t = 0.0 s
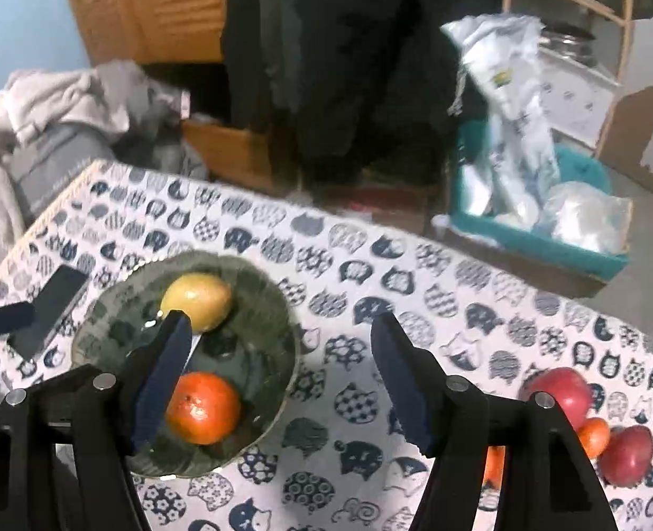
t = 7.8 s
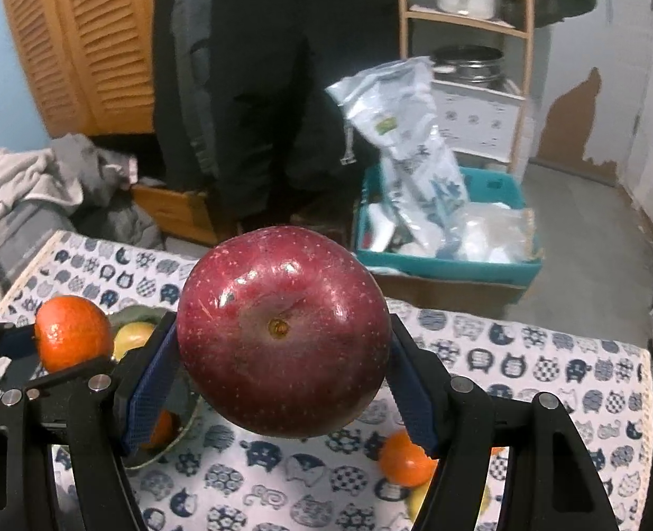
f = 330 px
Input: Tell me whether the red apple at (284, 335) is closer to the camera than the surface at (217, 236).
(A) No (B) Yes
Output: B
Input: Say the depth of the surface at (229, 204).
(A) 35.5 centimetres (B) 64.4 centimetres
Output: B
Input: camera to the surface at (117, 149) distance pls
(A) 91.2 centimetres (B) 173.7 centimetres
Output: A
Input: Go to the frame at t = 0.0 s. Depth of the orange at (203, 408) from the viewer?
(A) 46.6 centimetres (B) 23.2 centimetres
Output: B
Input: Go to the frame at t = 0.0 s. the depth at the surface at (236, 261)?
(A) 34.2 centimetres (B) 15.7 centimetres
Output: A
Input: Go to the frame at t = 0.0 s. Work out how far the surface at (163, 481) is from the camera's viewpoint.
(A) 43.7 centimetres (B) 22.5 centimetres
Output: B
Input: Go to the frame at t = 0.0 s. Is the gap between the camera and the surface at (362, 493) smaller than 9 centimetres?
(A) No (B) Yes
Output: A
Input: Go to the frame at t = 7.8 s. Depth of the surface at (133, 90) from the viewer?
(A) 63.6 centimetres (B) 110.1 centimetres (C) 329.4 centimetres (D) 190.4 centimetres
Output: A
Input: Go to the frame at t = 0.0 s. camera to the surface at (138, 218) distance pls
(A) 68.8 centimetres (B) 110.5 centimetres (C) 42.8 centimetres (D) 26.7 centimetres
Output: C
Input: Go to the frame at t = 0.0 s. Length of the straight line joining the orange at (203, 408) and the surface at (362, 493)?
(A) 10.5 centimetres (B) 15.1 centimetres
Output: B
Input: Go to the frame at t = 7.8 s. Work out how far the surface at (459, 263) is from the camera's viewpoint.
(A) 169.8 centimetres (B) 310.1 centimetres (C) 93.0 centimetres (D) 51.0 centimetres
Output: D
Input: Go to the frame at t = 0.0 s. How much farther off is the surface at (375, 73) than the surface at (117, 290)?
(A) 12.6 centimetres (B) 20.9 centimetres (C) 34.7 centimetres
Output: A
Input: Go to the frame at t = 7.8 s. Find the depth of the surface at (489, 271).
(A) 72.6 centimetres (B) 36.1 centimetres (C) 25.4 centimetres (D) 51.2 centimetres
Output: D
